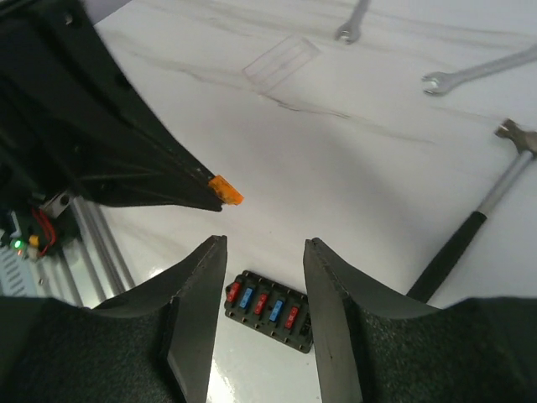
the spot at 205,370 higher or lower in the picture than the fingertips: lower
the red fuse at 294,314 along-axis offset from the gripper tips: 3.4 centimeters
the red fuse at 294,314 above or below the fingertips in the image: below
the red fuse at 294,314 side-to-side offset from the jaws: right: 2.7 centimeters
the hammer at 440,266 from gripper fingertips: 23.7 centimeters
